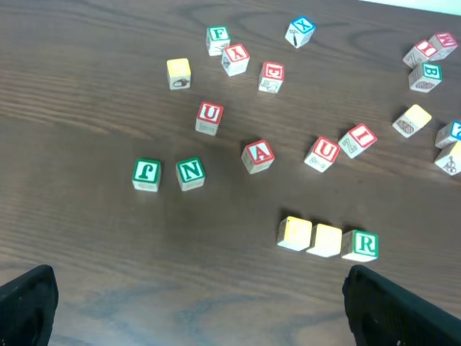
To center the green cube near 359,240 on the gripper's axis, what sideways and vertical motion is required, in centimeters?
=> right: 18.8 centimeters and down: 15.7 centimeters
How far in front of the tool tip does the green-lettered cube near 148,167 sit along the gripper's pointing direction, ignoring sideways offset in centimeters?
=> 27.1 centimeters
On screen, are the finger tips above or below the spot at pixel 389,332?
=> above
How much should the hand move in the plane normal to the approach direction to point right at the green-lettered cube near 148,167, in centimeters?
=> left: 6.0 centimeters and down: 8.8 centimeters
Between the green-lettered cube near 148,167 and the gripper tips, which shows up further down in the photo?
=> the gripper tips
